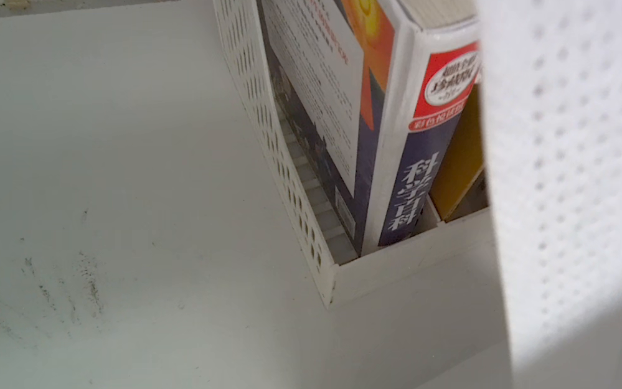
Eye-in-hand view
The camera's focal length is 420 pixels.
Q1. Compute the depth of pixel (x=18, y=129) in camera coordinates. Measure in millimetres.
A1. That's 407 mm.

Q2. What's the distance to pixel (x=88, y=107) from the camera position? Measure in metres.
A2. Its depth is about 0.419 m.

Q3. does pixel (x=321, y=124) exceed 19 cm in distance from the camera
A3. Yes

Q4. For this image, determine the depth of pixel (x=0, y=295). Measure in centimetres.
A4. Looks like 34.6 cm.

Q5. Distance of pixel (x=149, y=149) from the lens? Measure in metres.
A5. 0.401 m or so.

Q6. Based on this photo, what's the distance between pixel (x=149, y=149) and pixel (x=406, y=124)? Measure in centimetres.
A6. Roughly 28.9 cm.

